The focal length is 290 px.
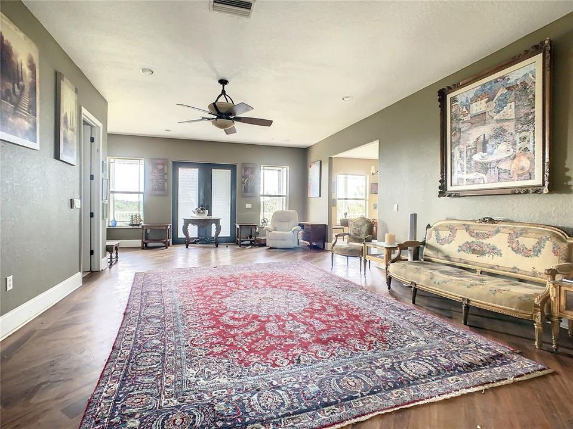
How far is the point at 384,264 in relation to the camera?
4184mm

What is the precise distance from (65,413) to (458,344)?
255cm

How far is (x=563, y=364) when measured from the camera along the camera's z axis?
2010 mm

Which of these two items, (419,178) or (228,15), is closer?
(228,15)

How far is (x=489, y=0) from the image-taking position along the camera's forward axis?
256 cm

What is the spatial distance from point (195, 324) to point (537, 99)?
391 centimetres

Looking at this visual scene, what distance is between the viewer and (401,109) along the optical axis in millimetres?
4906

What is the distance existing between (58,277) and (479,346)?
165 inches

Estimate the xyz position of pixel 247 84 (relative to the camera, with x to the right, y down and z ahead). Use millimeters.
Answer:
(-583, -1946, 4398)

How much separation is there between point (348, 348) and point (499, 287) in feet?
4.90

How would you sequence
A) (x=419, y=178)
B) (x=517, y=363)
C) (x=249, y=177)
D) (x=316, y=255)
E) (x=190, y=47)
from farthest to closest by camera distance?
(x=249, y=177)
(x=316, y=255)
(x=419, y=178)
(x=190, y=47)
(x=517, y=363)

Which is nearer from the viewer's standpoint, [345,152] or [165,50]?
[165,50]

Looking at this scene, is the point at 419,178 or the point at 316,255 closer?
the point at 419,178

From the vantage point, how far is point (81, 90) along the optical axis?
4.04 metres

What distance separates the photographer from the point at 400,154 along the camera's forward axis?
4973 millimetres

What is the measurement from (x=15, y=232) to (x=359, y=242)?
15.7 ft

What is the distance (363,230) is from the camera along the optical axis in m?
5.48

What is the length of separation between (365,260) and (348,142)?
118 inches

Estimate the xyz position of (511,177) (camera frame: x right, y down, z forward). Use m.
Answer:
(2.43, -0.40, 3.19)

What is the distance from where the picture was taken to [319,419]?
145cm

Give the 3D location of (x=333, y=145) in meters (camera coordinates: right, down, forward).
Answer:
(1.17, -1.72, 7.36)

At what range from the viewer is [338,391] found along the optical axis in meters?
1.67

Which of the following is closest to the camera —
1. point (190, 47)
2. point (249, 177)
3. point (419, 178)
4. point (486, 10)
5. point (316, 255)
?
point (486, 10)
